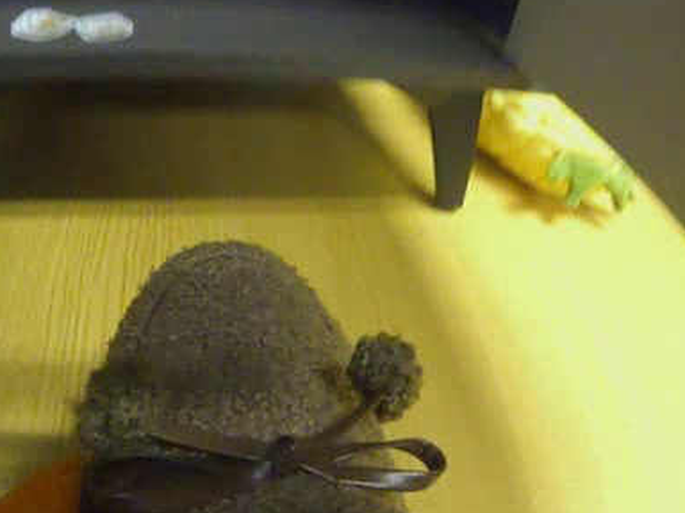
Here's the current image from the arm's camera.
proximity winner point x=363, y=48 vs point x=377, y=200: point x=363, y=48
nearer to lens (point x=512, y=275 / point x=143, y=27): point x=143, y=27
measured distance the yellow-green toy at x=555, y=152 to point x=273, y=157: 7.5 inches
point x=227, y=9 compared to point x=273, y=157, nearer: point x=227, y=9
